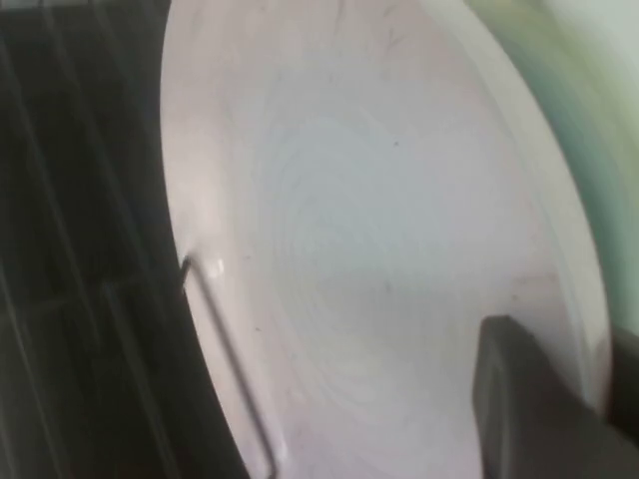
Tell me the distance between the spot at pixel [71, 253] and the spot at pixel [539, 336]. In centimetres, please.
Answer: ~27.3cm
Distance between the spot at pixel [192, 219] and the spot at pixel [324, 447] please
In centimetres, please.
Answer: ~9.9cm
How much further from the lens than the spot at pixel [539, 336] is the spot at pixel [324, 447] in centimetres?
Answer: ~9.3cm
